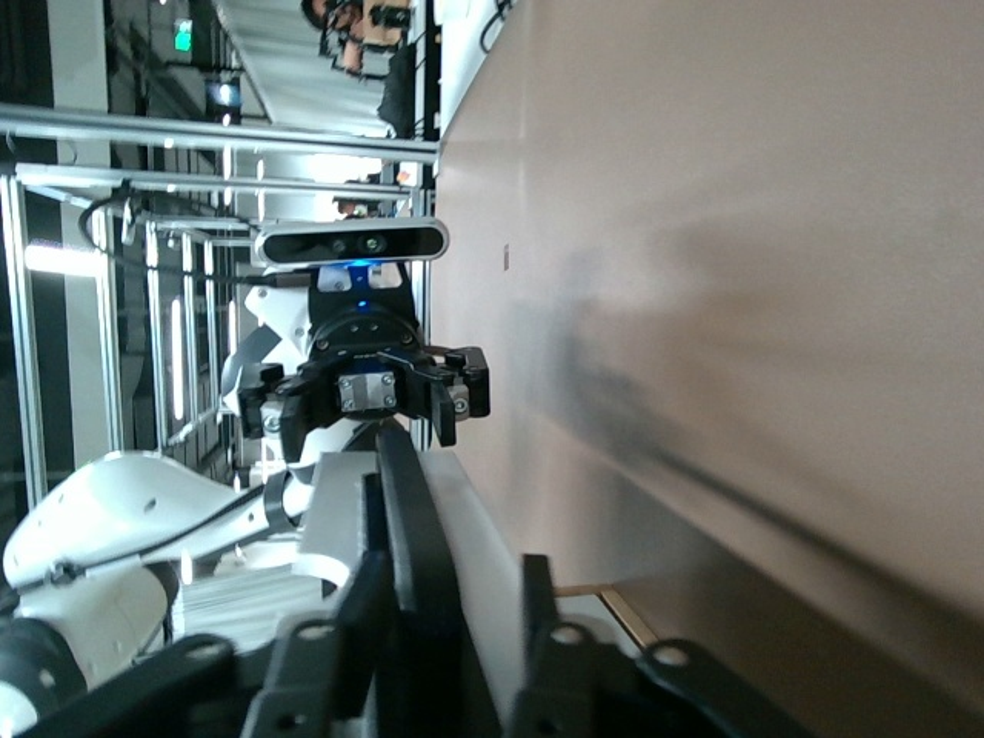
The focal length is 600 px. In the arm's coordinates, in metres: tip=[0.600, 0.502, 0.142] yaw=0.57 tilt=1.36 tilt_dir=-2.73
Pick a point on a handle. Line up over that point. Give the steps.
Handle: pixel (402, 508)
Spot straight below the gripper: (881, 549)
Error right in the image ≈ 0.006 m (measured parallel to the ground, though from here the point appears left of the landing spot)
Error up in the image ≈ 0.024 m
Image right, in the arm's axes = (cos(yaw), sin(yaw)) = (cos(0.57), sin(0.57)) = (0.842, 0.540)
Image up, in the arm's axes = (-sin(yaw), cos(yaw)) = (-0.540, 0.842)
Move = error right · image right + error up · image up = 0.006 · (0.842, 0.540) + 0.024 · (-0.540, 0.842) = (-0.008, 0.023) m
Goal = tip + move = (0.600, 0.502) + (-0.008, 0.023) = (0.592, 0.525) m
Distance to move = √((-0.008)² + 0.023²) = 0.024 m
Lined up before moving (within 0.02 m)? 0.024 ≥ 0.02, so no
